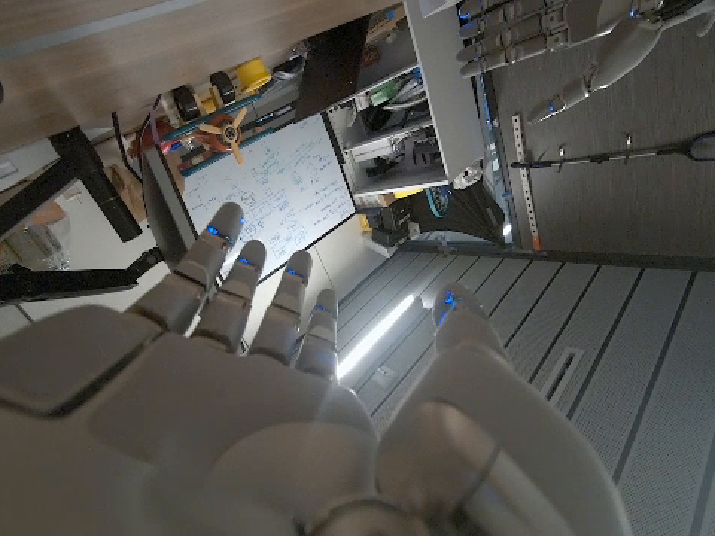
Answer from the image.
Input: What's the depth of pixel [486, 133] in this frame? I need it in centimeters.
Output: Around 228.9 centimeters.
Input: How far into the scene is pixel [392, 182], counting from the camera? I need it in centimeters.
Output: Around 236.3 centimeters.
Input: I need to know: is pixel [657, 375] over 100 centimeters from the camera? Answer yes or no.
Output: Yes.
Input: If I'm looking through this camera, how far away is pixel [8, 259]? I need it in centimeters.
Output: Around 73.3 centimeters.
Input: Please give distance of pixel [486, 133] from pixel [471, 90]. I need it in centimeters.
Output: Around 32.1 centimeters.
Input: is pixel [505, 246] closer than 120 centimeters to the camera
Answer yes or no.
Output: No.
